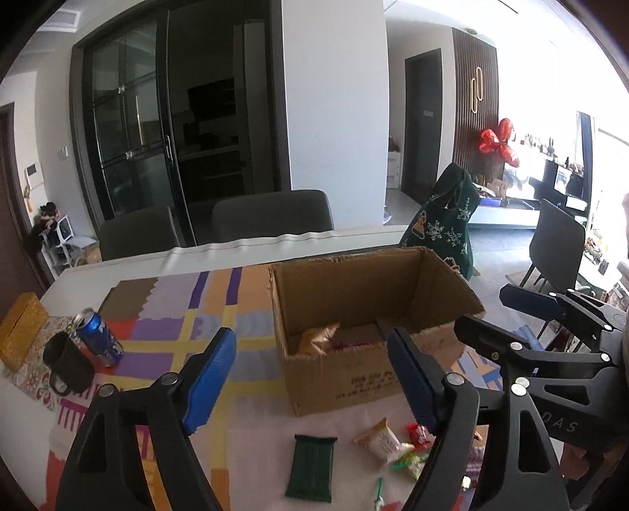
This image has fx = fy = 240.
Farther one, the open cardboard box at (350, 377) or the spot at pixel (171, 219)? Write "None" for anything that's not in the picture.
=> It would be the spot at pixel (171, 219).
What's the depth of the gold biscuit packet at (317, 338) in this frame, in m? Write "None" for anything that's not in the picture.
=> Maybe 0.329 m.
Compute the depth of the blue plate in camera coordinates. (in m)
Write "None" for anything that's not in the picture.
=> None
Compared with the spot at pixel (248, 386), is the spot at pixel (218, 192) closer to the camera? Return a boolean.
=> false
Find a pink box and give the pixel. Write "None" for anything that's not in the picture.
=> None
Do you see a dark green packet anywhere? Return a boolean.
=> true
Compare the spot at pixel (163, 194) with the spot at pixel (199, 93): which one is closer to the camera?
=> Looks like the spot at pixel (163, 194).
